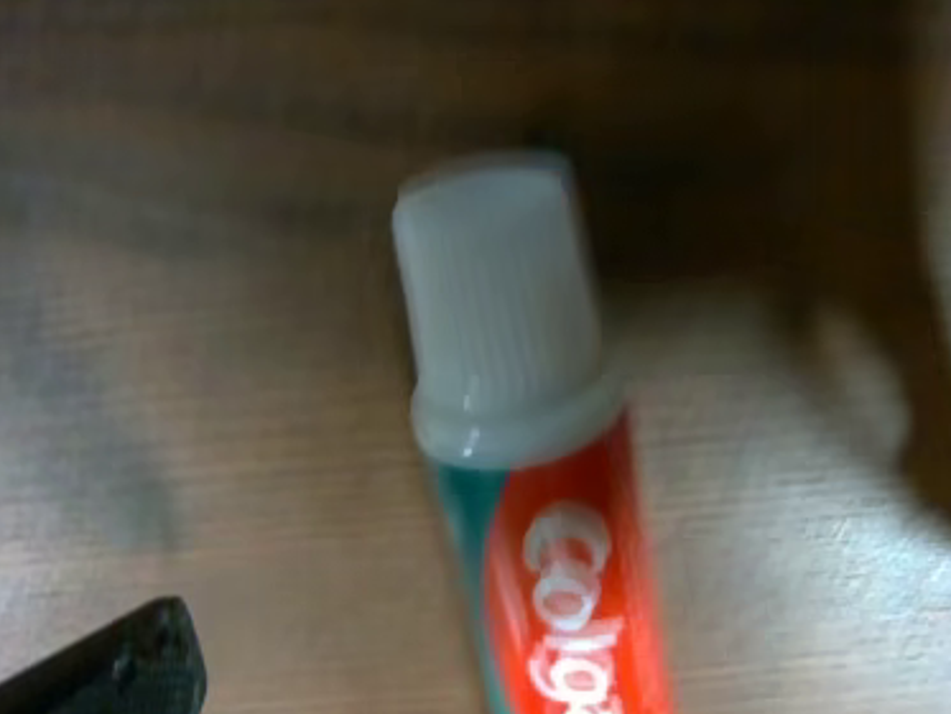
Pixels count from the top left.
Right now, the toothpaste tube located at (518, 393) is 0.036m from the gripper tips.
